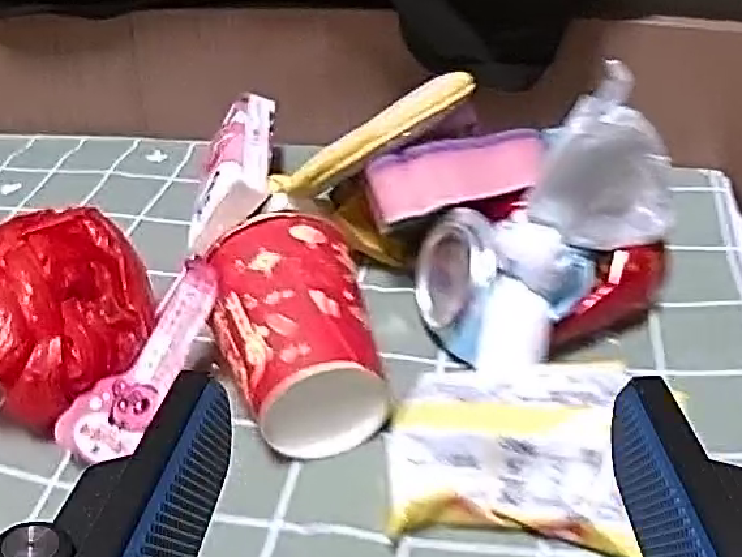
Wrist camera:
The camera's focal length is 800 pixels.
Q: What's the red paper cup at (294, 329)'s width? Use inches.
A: 2.2 in
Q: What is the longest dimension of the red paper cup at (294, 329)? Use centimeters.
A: 10.0 cm
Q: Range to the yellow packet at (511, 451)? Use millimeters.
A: 268 mm
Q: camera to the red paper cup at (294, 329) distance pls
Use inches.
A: 11.2 in
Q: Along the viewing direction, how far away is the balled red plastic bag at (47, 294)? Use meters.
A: 0.301 m
